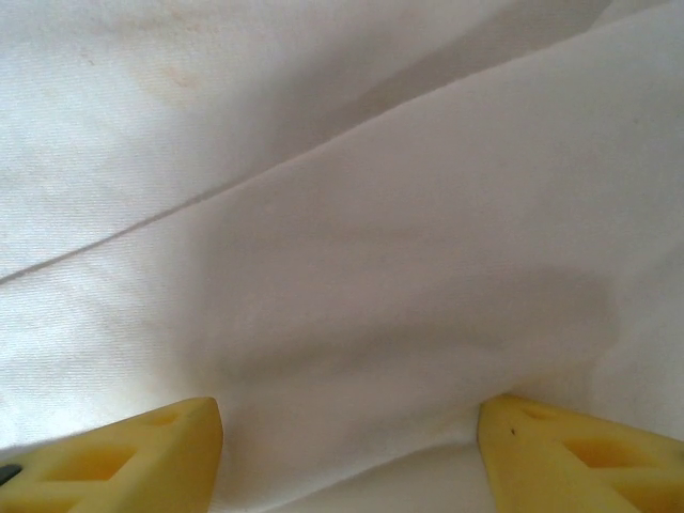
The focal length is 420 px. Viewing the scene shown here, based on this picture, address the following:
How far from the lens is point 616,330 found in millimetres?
87

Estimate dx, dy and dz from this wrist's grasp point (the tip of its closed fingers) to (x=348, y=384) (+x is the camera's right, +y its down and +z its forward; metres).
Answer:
(0.000, -0.005, 0.005)

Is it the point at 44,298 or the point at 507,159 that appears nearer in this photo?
the point at 507,159

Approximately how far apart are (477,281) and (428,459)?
0.04 m

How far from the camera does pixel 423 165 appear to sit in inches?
3.43

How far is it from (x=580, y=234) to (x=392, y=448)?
0.210 ft

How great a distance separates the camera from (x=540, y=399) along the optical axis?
0.09 m

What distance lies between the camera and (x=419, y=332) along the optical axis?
0.307 ft

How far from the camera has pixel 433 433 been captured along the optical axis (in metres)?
0.10

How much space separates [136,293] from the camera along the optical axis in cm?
10.3

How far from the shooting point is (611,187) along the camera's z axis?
82 millimetres

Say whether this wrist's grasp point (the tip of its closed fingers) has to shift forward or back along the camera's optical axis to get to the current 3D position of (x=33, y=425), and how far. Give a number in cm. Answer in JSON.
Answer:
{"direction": "forward", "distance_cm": 2.2}

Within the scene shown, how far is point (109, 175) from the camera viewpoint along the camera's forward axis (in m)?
0.10

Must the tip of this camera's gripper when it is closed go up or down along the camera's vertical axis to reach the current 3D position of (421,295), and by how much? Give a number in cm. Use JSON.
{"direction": "up", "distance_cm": 2.7}

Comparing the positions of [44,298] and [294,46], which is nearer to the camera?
[294,46]

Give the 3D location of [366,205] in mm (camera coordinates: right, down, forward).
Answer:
(5, -11, 90)

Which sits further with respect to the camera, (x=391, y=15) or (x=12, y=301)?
(x=12, y=301)

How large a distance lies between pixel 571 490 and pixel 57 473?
7.6 cm

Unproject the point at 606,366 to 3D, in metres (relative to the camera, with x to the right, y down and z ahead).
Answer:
(0.056, 0.024, 0.088)

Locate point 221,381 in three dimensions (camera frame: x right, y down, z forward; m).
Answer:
(-0.031, 0.031, 0.103)

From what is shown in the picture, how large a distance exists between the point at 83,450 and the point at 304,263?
5.3 cm

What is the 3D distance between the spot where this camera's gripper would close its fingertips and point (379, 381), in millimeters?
10

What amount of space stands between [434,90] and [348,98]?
18 mm

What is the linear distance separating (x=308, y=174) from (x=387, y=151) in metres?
0.02

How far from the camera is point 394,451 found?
0.326ft
